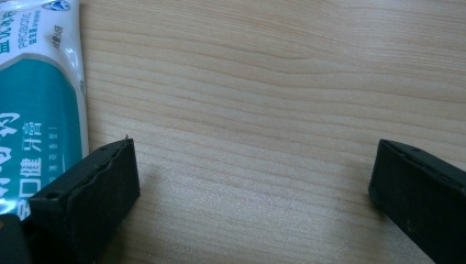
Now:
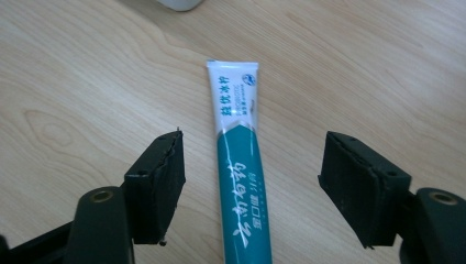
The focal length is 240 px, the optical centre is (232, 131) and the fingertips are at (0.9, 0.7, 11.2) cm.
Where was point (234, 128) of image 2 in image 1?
[11, 66]
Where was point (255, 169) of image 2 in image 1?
[43, 116]
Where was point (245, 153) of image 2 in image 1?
[25, 96]
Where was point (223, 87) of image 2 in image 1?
[4, 21]
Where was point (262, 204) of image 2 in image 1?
[51, 170]
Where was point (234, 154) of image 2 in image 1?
[1, 102]
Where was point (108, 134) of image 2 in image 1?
out of view
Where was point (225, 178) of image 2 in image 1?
out of view
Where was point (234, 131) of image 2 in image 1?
[10, 69]
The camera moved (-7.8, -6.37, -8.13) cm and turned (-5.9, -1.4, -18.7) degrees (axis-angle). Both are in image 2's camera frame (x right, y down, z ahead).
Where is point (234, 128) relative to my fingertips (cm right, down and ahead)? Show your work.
Match in image 1: (11, 66)
Lens distortion: small
With the camera's turn undone = (11, 66) rotated by (5.9, 1.4, 18.7) degrees = (48, -29)
Shift in x = 48 - 234 = -186 px
Pixels from centre = 48 - 232 = -184 px
Depth = (focal length * move right - pixels from centre * move ahead) / shift = (240 * (-7.8) - (-184) * (-8.13)) / (-186) = (-1872 - 1495.92) / (-186) = -3367.92 / (-186) = 18.1 cm
Right of the camera = (x - centre x) * depth / focal length = (234 - 232) * 18.1 / 240 = 0.2 cm
Down from the camera = (y - centre y) * depth / focal length = (128 - 131) * 18.1 / 240 = -0.2 cm
From the fingertips = (right, down, depth) - fingertips = (0.2, -0.2, 18.1) - (0.9, 0.7, 11.2) = (-0.7, -0.9, 6.9) cm
Between the fingers? no
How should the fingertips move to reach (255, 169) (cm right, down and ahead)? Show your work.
Match in image 1: (43, 116)
Lens distortion: small
With the camera's turn undone = (43, 116) rotated by (5.9, 1.4, 18.7) degrees = (66, 32)
Shift in x = 66 - 255 = -189 px
Pixels from centre = 66 - 232 = -166 px
Depth = (focal length * move right - pixels from centre * move ahead) / shift = (240 * (-7.8) - (-166) * (-8.13)) / (-189) = (-1872 - 1349.58) / (-189) = -3221.58 / (-189) = 17.0 cm
Right of the camera = (x - centre x) * depth / focal length = (255 - 232) * 17.0 / 240 = 1.6 cm
Down from the camera = (y - centre y) * depth / focal length = (169 - 131) * 17.0 / 240 = 2.7 cm
From the fingertips = (right, down, depth) - fingertips = (1.6, 2.7, 17.0) - (0.9, 0.7, 11.2) = (0.7, 2.0, 5.8) cm
Between the fingers? no
